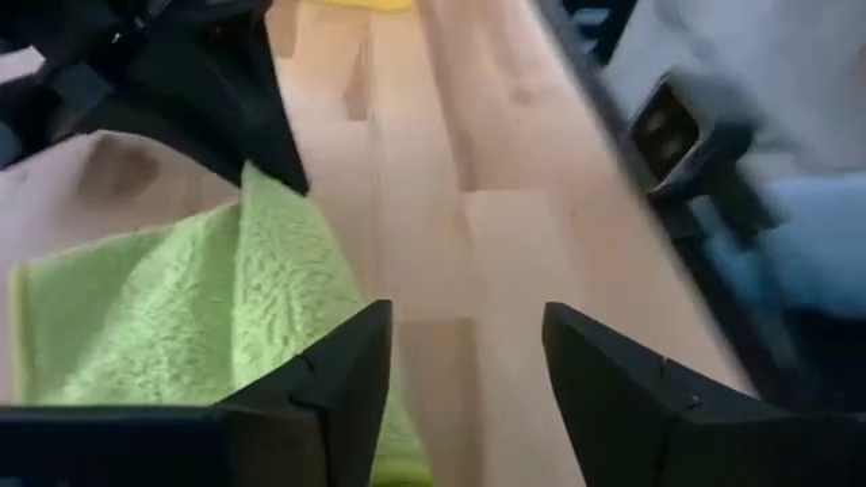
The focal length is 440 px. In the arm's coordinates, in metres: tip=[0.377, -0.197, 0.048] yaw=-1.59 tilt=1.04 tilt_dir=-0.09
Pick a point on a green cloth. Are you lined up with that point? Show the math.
Green cloth: pixel (164, 325)
Where the gripper would land if it went straight down: (448, 404)
Offset right in the picture: about -0.098 m
Offset up in the picture: about 0.018 m
Picture right, in the arm's axes = (cos(yaw), sin(yaw)) = (cos(-1.59), sin(-1.59)) = (-0.019, -1.000)
Picture up, in the arm's axes = (-sin(yaw), cos(yaw)) = (1.000, -0.019)
Move = offset right * picture right + offset up * picture up = -0.098 * (-0.019, -1.000) + 0.018 * (1.000, -0.019) = (0.020, 0.098) m
New position = tip + move = (0.377, -0.197) + (0.020, 0.098) = (0.397, -0.099) m
Distance to move = sqrt(0.020^2 + 0.098^2) = 0.100 m
Lined up (within 0.02 m)? 0.100 >= 0.02, so no
